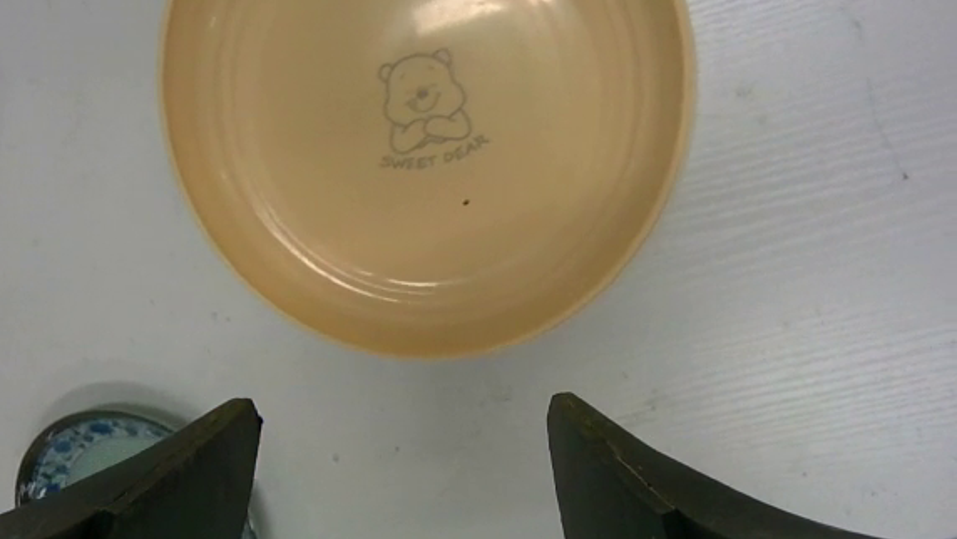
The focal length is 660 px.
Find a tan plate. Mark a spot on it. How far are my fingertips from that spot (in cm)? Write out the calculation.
Where the fingertips would meet: at (401, 408), depth ≈ 14.9 cm
Tan plate: at (422, 134), depth ≈ 26.8 cm
Forward = object depth - fingertip depth = 26.8 - 14.9 = 11.9 cm
Right of the fingertips ≈ 0.4 cm
Down from the fingertips ≈ -9.5 cm
Total distance = √(forward² + right² + down²) = √(11.9² + 0.4² + (-9.5)²) = 15.2 cm
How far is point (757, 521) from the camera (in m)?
0.076
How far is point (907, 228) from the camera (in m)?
0.248
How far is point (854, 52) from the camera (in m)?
0.236
